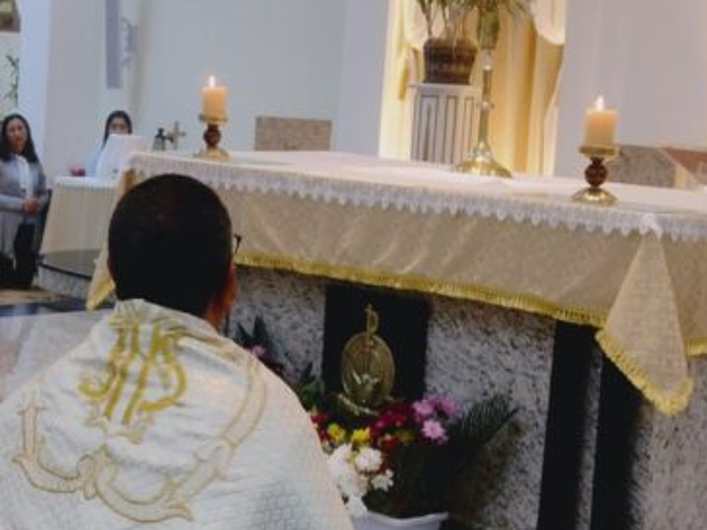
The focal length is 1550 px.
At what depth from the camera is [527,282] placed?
450 centimetres

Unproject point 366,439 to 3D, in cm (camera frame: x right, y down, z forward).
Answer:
(4, 52, 464)

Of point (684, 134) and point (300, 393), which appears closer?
point (300, 393)

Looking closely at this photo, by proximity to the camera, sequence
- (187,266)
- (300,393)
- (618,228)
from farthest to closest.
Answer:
(300,393) > (618,228) > (187,266)

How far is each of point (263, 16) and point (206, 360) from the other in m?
10.4

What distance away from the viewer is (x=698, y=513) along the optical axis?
4599 millimetres

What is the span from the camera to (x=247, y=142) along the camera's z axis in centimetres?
1234

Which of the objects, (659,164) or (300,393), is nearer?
(300,393)

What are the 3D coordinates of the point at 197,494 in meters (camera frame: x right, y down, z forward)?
(-0.21, 0.31, 2.06)

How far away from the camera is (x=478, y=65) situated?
9.27 meters

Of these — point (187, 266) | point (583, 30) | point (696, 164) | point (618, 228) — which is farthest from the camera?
point (583, 30)

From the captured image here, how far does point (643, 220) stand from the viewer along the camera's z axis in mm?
4172

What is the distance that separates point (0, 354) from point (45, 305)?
5.59 ft

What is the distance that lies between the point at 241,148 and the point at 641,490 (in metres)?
8.21

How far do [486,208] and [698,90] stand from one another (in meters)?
5.53

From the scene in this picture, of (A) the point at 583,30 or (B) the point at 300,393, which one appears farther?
(A) the point at 583,30

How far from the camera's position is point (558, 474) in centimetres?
455

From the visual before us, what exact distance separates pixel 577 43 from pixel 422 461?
514 cm

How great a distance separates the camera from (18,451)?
85.3 inches

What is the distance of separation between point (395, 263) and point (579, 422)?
29.3 inches

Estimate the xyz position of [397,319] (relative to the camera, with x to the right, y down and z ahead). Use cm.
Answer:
(14, 17, 499)

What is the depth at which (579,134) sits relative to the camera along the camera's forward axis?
30.8 ft

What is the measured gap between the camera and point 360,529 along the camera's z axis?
470cm
